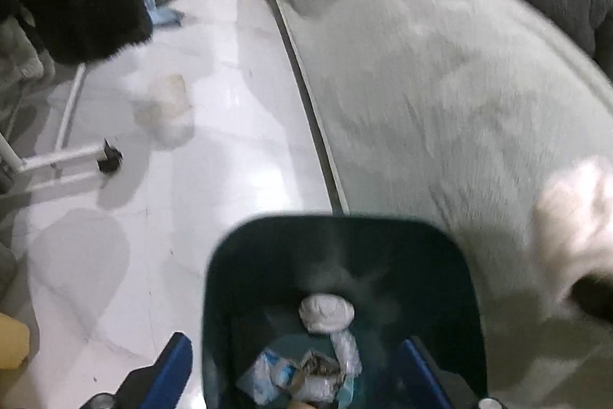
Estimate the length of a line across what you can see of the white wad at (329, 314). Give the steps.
Real size ≈ 8.1 cm
Opposite edges: (299, 311), (354, 317)
Size in pixels = √((354 - 299)² + (317 - 311)²) = 55 px
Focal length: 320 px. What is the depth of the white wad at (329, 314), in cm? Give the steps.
Depth = focal length × real size / size in pixels = 320 × 8.1 / 55 = 47.1 cm
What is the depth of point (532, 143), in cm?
17.9
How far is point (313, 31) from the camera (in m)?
0.505
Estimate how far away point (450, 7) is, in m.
0.225
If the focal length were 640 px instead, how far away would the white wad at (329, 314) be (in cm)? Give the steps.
Depth = focal length × real size / size in pixels = 640 × 8.1 / 55 = 94.3 cm
